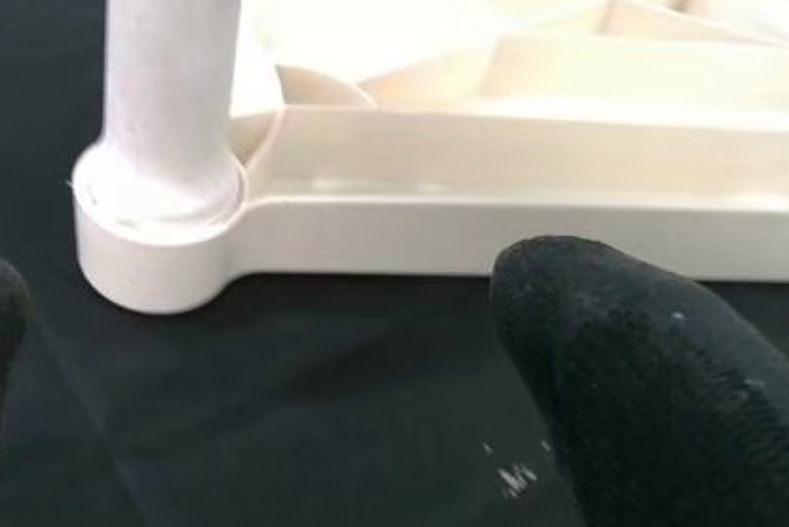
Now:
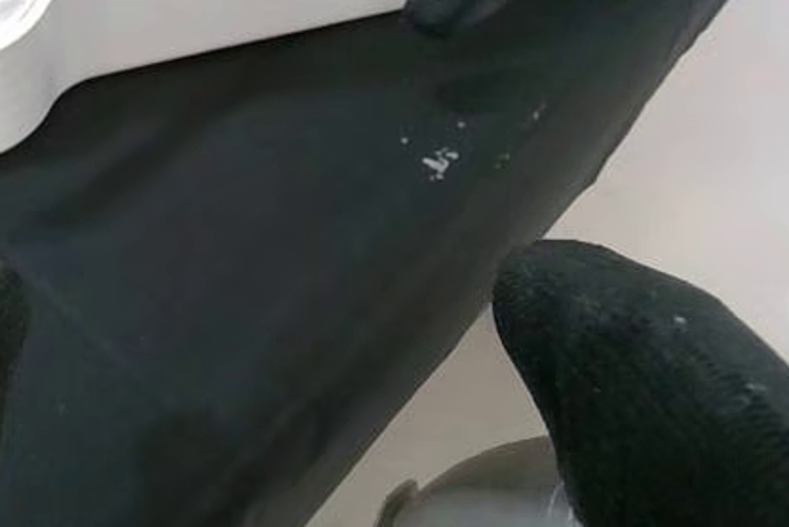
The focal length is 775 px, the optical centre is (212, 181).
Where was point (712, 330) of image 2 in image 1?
on the gripper
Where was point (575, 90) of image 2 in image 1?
hidden
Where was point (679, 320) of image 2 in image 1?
on the gripper
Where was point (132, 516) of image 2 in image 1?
out of view
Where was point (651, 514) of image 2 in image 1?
on the gripper
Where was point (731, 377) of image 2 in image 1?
on the gripper
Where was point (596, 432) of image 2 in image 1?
on the gripper
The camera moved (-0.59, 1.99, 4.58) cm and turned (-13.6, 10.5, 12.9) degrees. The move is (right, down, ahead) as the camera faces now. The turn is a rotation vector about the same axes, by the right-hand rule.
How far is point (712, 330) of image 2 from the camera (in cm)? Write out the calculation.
Same point in image 1: it moves with the camera, so can't triangulate
Depth by eye ≈ 7.1 cm
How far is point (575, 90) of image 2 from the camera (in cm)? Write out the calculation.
Same point in image 1: hidden, so can't triangulate
Depth by eye ≈ 25.9 cm
